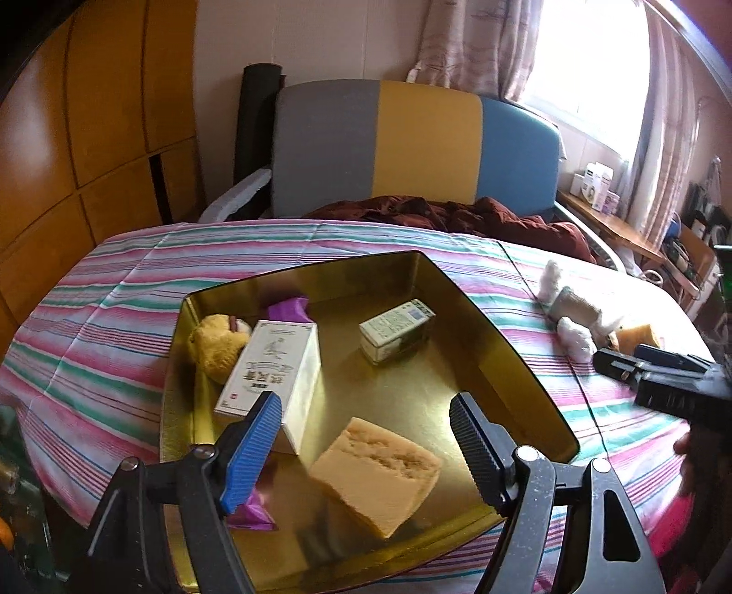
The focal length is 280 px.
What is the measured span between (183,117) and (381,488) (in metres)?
1.485

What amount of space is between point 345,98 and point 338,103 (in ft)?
0.095

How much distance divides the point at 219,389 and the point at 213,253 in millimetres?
281

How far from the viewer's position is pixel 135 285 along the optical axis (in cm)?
34.6

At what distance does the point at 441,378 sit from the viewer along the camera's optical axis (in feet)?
0.830

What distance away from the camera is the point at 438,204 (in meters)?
0.891

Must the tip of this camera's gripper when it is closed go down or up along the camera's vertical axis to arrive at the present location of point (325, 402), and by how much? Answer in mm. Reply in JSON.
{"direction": "down", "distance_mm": 36}

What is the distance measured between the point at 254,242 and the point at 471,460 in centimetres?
45.6

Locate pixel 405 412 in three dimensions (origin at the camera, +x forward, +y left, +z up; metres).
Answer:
(0.227, -0.034, -0.078)

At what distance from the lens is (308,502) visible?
0.166 metres

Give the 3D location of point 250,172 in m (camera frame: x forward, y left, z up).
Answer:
(0.949, 0.456, 0.596)

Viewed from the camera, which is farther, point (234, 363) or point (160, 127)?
point (160, 127)

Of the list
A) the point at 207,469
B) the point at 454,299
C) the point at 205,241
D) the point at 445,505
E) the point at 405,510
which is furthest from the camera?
the point at 205,241

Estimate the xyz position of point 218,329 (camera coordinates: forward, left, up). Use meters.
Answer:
(0.223, 0.128, -0.008)

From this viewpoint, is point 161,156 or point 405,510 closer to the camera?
point 405,510

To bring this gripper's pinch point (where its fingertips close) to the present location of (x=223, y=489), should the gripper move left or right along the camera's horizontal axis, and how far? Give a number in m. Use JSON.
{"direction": "left", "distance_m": 0.038}

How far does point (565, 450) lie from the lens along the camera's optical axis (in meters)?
0.155

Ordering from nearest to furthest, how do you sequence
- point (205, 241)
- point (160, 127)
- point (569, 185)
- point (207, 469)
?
1. point (207, 469)
2. point (205, 241)
3. point (160, 127)
4. point (569, 185)

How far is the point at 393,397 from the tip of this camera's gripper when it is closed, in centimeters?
11.5

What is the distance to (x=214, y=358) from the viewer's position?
8.32 inches

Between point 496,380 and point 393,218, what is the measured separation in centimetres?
53.8

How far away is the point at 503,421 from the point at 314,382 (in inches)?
6.80

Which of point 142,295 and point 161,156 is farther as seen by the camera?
point 161,156

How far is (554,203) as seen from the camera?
35.04 inches

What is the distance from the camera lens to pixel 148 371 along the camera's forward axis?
23.7 cm

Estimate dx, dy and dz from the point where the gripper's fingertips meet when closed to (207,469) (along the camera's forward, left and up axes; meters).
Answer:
(-0.067, 0.045, -0.008)

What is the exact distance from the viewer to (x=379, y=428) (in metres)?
0.179
